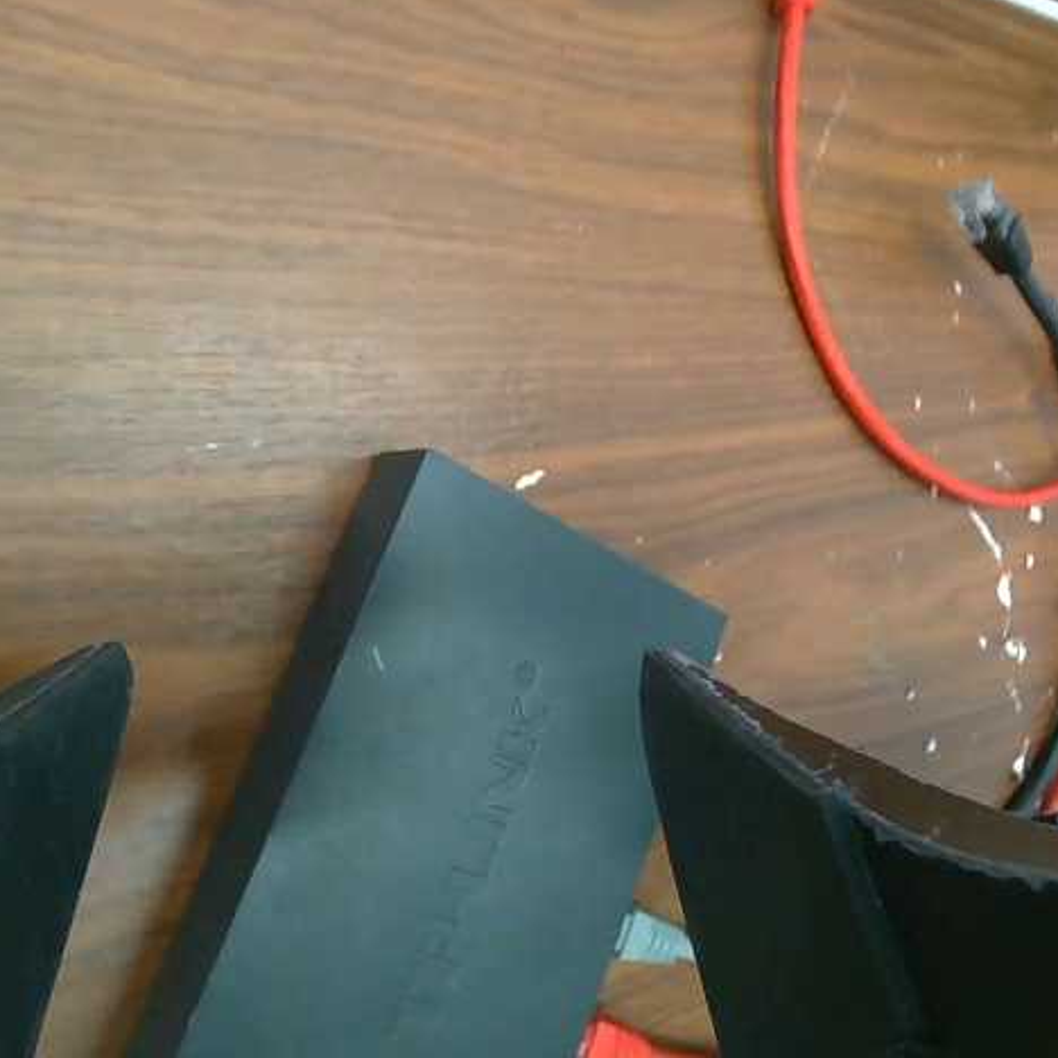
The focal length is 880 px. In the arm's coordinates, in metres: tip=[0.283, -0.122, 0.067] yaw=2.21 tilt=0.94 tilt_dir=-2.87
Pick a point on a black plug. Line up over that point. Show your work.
Black plug: at (995, 231)
Where the gripper would land: (279, 633)
Error right in the image ≈ 0.238 m
Error up in the image ≈ 0.126 m
Image right, in the arm's axes = (cos(yaw), sin(yaw)) = (cos(2.21), sin(2.21)) = (-0.597, 0.803)
Image up, in the arm's axes = (-sin(yaw), cos(yaw)) = (-0.803, -0.597)
Move = error right × image right + error up × image up = 0.238 × (-0.597, 0.803) + 0.126 × (-0.803, -0.597) = (-0.243, 0.116) m
New position = tip + move = (0.283, -0.122) + (-0.243, 0.116) = (0.040, -0.006) m
Distance to move = √((-0.243)² + 0.116²) = 0.269 m
Lined up before moving (within 0.02 m)? 0.269 ≥ 0.02, so no
